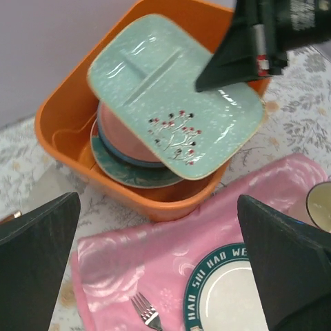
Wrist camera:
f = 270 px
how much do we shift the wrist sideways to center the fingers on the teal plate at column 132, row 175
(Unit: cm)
4.8 cm left
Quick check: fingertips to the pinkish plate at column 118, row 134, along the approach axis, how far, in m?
0.254 m
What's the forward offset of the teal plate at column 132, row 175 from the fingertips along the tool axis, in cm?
20.3 cm
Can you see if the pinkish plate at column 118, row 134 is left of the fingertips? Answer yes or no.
yes
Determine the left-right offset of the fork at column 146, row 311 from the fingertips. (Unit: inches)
0.8 in left
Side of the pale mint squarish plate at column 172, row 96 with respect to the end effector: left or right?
right
